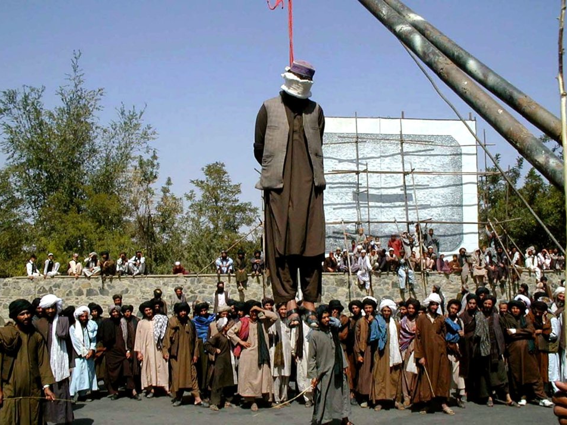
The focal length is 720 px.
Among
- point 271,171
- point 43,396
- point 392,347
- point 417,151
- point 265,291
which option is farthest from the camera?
point 417,151

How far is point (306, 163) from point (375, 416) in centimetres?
649

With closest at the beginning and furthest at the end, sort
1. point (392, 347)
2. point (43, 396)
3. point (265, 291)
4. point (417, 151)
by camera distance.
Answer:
point (43, 396)
point (392, 347)
point (265, 291)
point (417, 151)

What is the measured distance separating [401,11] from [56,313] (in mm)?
8033

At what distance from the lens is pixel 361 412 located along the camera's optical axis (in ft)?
34.8

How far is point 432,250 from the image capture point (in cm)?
2265

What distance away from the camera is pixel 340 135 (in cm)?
2489

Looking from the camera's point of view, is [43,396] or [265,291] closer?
[43,396]

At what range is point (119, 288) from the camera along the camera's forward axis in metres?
20.5

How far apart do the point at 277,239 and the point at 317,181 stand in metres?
0.46

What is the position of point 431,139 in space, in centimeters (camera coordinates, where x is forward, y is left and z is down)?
(2536, -520, -255)

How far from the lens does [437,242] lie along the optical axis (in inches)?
955

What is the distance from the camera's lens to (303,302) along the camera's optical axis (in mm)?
5051

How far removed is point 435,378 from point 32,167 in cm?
2253

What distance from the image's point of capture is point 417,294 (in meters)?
21.1

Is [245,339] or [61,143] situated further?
[61,143]

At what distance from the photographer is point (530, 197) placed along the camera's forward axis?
29.9 metres

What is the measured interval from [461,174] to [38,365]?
769 inches

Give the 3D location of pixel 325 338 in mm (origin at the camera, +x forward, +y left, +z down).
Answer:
(8336, -488, 1450)

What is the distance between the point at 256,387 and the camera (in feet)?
35.0

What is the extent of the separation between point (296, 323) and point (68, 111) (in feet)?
86.3

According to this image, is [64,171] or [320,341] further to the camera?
[64,171]

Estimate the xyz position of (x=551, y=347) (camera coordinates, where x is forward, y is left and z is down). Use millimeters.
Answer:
(11309, -4195, 2107)
